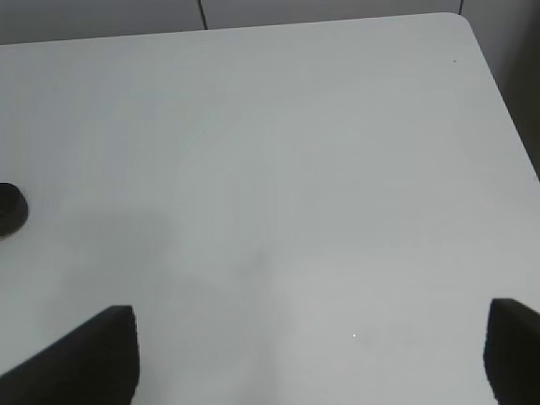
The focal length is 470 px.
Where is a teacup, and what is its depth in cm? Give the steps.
Position in the image: (10, 209)
Endpoints: (14, 185), (14, 232)
Span in the image = 232 - 185 = 47 px
Physical span ≈ 4.7 cm
Distance from the camera = focal length * physical span / span in the image = 470 * 4.7 / 47 = 47.0 cm
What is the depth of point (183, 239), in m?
0.452
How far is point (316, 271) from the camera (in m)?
0.428
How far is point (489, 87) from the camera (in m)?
0.560
